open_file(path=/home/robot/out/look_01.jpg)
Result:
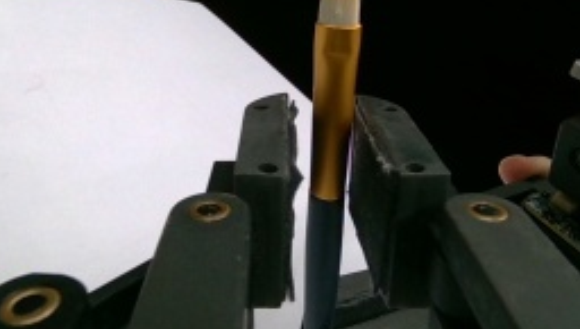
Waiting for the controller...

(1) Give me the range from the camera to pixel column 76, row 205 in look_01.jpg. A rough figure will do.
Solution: roughly 26 cm
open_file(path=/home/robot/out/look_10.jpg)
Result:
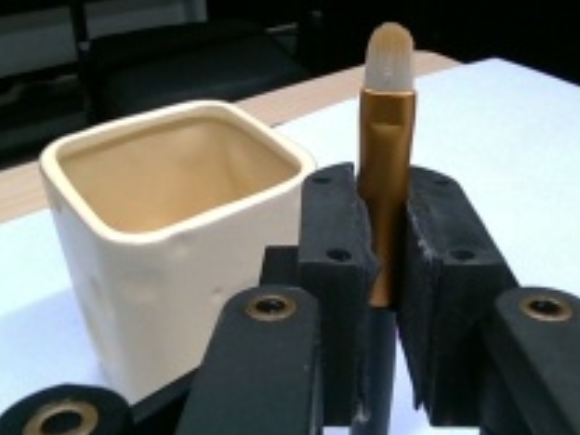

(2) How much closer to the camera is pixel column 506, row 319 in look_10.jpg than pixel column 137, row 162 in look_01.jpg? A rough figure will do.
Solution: 24 cm
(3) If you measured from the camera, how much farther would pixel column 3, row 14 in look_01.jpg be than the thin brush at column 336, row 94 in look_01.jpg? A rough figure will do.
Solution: roughly 26 cm
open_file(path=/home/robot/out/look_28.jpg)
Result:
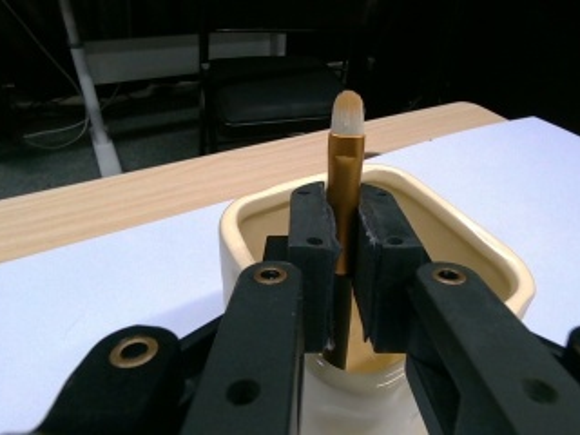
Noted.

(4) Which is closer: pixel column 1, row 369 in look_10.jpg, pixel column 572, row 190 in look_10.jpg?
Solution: pixel column 1, row 369 in look_10.jpg
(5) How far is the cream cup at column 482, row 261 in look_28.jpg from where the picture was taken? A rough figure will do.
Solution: roughly 13 cm
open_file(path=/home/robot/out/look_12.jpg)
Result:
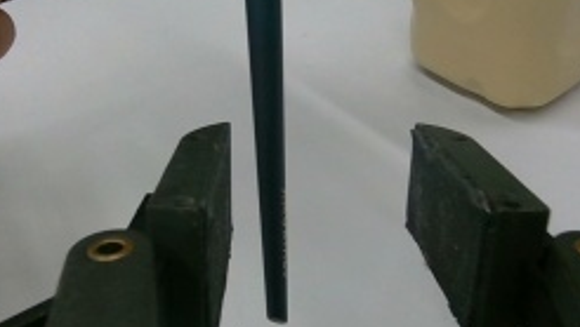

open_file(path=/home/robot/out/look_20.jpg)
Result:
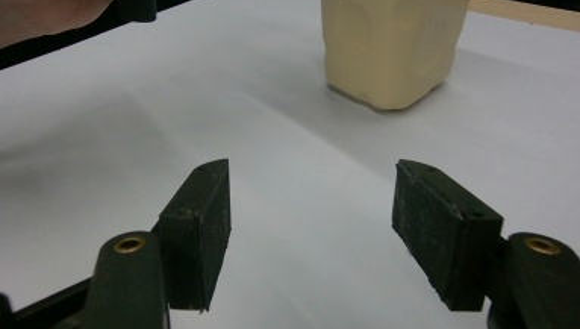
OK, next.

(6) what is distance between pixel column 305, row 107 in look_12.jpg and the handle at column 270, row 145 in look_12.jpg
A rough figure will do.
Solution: roughly 18 cm
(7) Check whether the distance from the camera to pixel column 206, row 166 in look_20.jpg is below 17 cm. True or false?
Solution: true
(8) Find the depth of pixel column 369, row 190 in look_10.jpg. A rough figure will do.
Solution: roughly 10 cm
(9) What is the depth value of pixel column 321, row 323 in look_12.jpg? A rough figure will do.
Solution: roughly 18 cm
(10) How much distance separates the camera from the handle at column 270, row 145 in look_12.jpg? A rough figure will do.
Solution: roughly 10 cm
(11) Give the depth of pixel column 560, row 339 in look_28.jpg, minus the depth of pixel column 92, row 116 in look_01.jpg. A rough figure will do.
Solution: -9 cm
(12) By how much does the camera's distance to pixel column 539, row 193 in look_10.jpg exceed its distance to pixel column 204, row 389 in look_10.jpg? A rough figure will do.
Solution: roughly 34 cm
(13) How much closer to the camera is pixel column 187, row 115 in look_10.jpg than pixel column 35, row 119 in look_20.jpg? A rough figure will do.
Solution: 5 cm
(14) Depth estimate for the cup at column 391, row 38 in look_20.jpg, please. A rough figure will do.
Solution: roughly 20 cm
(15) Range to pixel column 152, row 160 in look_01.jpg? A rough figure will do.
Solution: roughly 32 cm
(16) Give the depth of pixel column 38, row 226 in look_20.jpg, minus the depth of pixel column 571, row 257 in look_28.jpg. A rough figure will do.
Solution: -8 cm
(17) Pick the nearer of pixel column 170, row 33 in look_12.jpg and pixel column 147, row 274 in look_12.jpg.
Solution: pixel column 147, row 274 in look_12.jpg
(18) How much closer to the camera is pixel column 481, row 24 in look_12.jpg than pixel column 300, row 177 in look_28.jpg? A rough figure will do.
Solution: 16 cm
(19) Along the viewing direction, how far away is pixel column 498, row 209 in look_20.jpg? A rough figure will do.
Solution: roughly 18 cm
